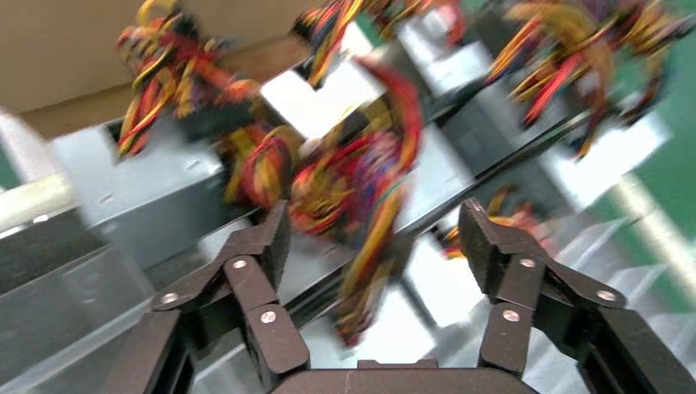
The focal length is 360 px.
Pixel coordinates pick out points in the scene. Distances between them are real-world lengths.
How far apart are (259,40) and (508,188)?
33.1cm

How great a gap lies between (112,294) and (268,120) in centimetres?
22.1

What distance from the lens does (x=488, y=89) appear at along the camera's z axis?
32.0 centimetres

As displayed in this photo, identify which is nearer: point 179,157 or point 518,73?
point 179,157

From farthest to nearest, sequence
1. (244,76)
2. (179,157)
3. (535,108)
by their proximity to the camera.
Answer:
(244,76) → (535,108) → (179,157)

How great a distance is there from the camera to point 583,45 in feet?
0.893

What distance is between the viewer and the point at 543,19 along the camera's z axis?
275mm

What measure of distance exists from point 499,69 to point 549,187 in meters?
0.120

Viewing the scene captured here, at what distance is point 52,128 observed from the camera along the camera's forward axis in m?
0.373

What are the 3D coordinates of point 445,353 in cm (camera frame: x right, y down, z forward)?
(9.9, 16.0, 37.4)

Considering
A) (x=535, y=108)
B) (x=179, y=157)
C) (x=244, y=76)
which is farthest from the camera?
(x=244, y=76)

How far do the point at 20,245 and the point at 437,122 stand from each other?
0.401 metres

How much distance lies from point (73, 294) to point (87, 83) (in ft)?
0.669

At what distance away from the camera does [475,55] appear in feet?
1.090

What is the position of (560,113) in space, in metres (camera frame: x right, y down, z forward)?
(0.194, -0.081, 0.328)

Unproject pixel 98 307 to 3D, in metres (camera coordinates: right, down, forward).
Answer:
(-0.226, 0.095, 0.317)

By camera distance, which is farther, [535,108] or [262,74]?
[262,74]

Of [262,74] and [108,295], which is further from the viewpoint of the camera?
[262,74]

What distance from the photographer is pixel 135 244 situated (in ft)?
0.840

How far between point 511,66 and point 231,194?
0.279 m

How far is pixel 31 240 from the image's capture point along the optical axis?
1.043ft

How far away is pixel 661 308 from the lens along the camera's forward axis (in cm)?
45.6

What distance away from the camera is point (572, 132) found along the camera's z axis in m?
0.320
